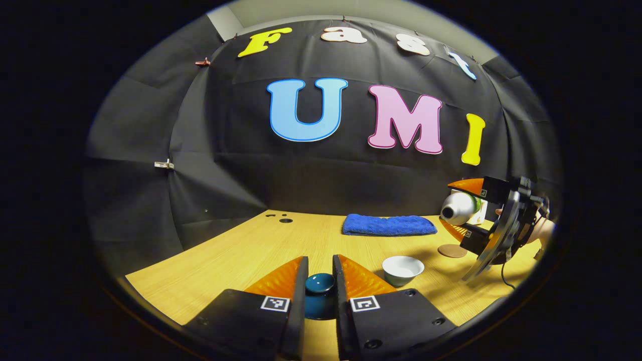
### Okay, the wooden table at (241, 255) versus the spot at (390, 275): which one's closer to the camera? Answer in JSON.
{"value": "spot at (390, 275)"}

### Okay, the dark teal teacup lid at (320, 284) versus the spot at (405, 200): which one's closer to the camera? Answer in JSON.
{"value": "dark teal teacup lid at (320, 284)"}

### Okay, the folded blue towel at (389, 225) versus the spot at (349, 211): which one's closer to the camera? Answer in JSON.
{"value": "folded blue towel at (389, 225)"}

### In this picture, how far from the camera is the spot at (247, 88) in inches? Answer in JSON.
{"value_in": 22.1}

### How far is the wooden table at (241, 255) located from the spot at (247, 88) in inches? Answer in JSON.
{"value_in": 29.9}

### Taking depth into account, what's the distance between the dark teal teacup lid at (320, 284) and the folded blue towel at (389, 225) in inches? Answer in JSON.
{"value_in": 20.2}

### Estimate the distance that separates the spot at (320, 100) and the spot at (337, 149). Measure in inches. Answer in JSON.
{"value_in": 9.8}

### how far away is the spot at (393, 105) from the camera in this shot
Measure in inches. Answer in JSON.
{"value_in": 21.5}

